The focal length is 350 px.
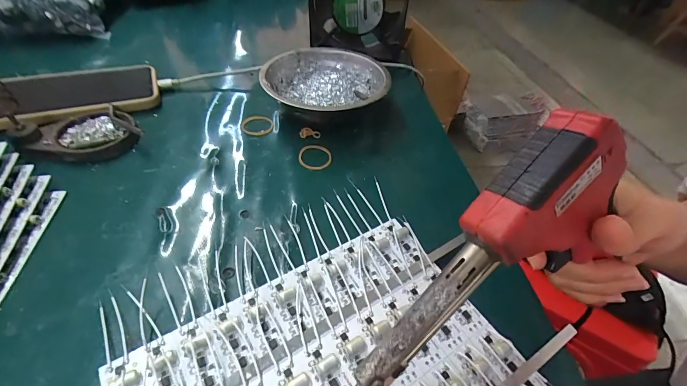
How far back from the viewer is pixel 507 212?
15.7 cm

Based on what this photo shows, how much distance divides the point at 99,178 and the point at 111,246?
0.258ft

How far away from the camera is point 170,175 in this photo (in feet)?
0.963

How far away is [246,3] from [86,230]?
68.6cm

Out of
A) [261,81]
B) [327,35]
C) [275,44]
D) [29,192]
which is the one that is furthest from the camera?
[275,44]

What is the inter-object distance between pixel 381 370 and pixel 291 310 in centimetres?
7.1

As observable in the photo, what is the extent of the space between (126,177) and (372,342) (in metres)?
0.240

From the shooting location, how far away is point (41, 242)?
9.55 inches

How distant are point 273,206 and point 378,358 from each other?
0.488ft

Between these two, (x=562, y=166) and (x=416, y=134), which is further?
(x=416, y=134)

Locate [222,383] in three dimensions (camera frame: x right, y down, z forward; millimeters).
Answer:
(-63, 99, 180)

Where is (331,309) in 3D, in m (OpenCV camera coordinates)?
(-0.007, 0.071, 0.212)

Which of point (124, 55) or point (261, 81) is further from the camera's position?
point (124, 55)

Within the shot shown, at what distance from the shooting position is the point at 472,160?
1489 mm

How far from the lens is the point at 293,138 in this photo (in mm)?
334

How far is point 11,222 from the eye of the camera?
0.240 metres

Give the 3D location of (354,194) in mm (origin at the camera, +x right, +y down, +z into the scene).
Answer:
(9, 1, 275)

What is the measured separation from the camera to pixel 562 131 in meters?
0.165

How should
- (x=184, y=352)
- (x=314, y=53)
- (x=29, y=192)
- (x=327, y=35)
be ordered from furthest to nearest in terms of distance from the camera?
(x=327, y=35), (x=314, y=53), (x=29, y=192), (x=184, y=352)

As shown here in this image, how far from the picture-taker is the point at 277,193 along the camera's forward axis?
284mm

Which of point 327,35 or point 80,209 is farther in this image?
point 327,35

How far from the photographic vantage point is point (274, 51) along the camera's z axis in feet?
2.581
